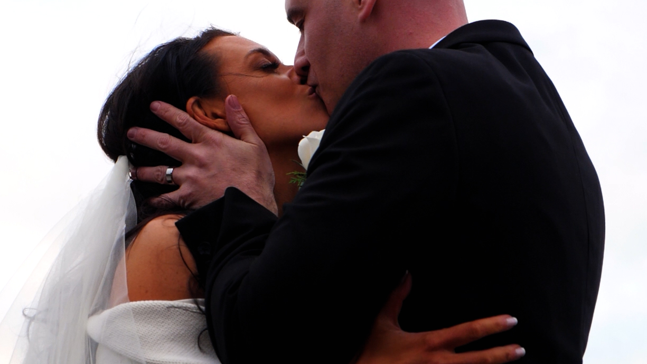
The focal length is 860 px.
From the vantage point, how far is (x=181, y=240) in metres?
3.10

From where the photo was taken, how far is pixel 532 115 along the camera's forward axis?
239cm

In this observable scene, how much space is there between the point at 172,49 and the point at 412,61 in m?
1.98

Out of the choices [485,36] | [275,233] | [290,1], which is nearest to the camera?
[275,233]

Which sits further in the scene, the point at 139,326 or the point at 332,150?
the point at 139,326

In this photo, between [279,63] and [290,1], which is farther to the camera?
[279,63]

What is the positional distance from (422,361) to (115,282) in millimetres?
1436

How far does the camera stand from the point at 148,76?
389cm

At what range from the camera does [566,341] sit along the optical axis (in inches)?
91.5

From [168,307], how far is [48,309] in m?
0.53

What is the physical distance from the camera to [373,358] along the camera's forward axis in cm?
222

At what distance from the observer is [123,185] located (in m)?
3.59

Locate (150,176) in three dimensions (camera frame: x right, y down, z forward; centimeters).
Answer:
(-72, -2, 359)

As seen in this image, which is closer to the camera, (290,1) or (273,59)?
(290,1)

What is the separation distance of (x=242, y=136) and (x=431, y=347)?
1.72 meters

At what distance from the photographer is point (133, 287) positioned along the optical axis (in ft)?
10.2

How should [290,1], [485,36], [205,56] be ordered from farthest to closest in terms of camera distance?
[205,56]
[290,1]
[485,36]

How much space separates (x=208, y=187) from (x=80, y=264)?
0.55m

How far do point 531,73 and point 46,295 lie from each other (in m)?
1.92

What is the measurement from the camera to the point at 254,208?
2646 millimetres

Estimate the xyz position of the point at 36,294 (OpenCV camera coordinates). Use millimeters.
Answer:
(-1067, 415, 3245)

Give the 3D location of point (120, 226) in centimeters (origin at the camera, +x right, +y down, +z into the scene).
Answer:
(-78, 17, 336)

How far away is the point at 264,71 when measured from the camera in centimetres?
391
